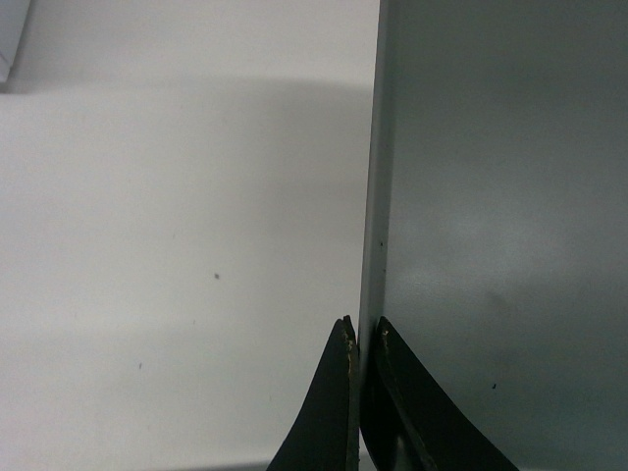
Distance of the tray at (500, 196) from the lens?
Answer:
Approx. 11.3 centimeters.
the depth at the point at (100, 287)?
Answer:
Approx. 22.9 centimeters.
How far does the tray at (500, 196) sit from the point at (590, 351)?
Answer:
Approx. 4.8 centimeters.
